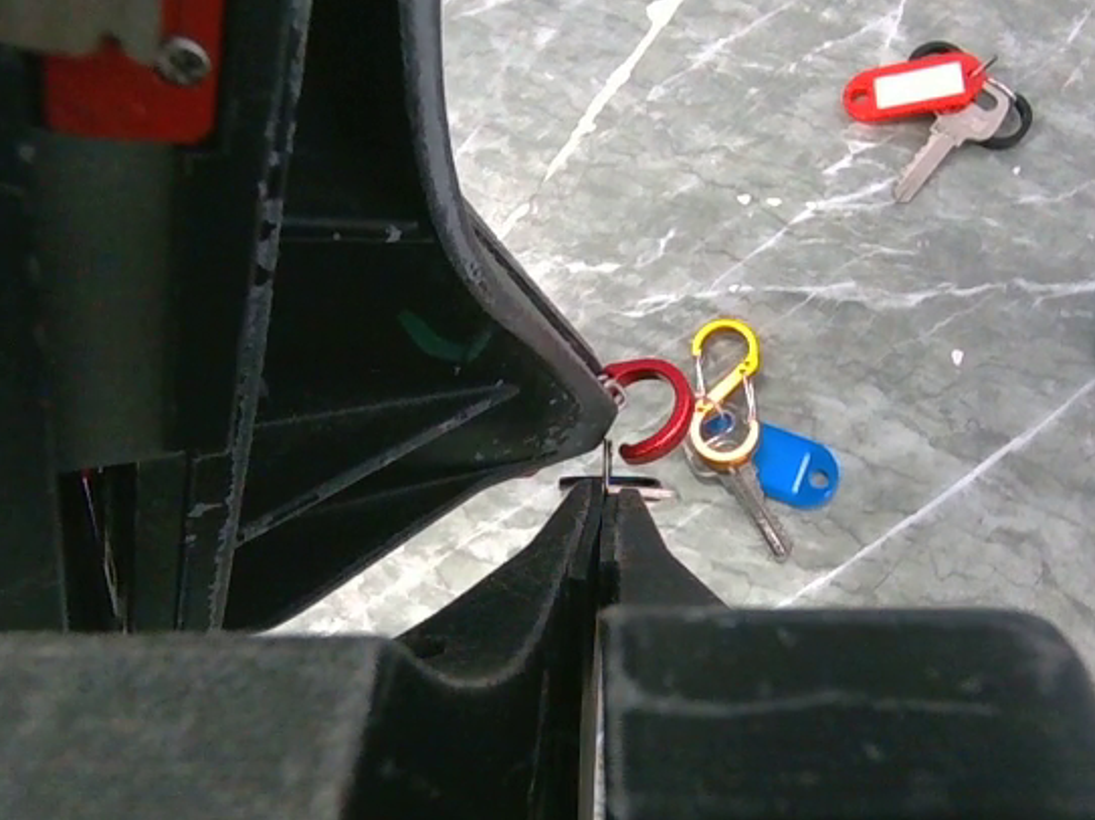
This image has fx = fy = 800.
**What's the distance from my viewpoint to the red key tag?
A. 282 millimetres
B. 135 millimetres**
A. 282 millimetres

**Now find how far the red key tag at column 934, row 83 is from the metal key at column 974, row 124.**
20 millimetres

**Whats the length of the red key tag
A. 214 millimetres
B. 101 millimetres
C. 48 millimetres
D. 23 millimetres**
C. 48 millimetres

